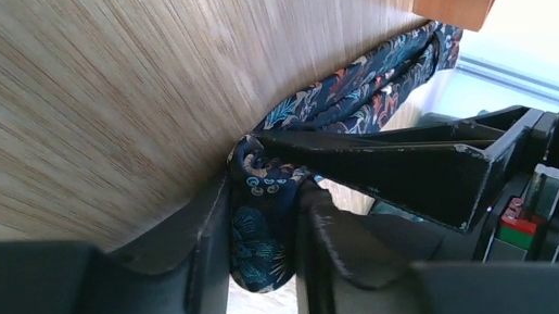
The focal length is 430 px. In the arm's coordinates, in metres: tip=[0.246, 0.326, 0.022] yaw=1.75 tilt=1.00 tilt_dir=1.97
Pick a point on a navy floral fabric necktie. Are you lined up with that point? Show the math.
Navy floral fabric necktie: pixel (358, 98)
Spot straight below the gripper: (234, 165)
Offset right in the picture ~ 0.108 m
Offset up in the picture ~ -0.032 m (as if seen from straight overhead; perspective puts the point's pixel above the landing spot)
Picture right, in the arm's axes = (cos(yaw), sin(yaw)) = (cos(1.75), sin(1.75)) = (-0.178, 0.984)
Picture up, in the arm's axes = (-sin(yaw), cos(yaw)) = (-0.984, -0.178)
Move = offset right * picture right + offset up * picture up = 0.108 * (-0.178, 0.984) + (-0.032) * (-0.984, -0.178) = (0.012, 0.112) m
Goal = tip + move = (0.246, 0.326) + (0.012, 0.112) = (0.258, 0.438) m
Length of the move = sqrt(0.012**2 + 0.112**2) = 0.113 m
Lined up (within 0.02 m)? 0.113 >= 0.02, so no
